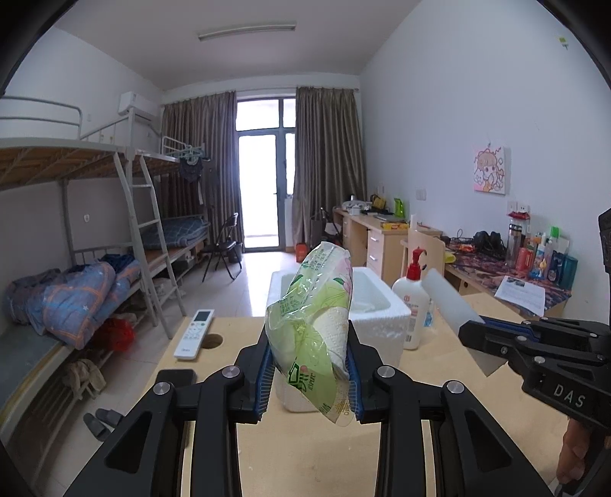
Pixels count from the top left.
### camera-to-point (x=198, y=205) minus camera-to-white foam box @ (x=376, y=317)?
~309.2 centimetres

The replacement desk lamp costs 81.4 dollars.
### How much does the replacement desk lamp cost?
The replacement desk lamp costs 81.4 dollars.

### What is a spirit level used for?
Checking if a surface is level

### Distance from camera: which is greater, the remote @ (x=194, y=333) or point (x=395, y=272)?
point (x=395, y=272)

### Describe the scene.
A dorm-like room has metal bunk beds on the left and desks along the right wall, with a glass door at the far end. In front, black grippers reach over a wooden table, and one holds a green and white plastic package. A remote and a white box are also on the table.

### What's the depth of point (x=267, y=89) in this frame?
~297.6 centimetres

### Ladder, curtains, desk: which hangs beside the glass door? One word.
Curtains

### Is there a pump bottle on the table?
Yes, a white bottle with a red pump stands on the table.

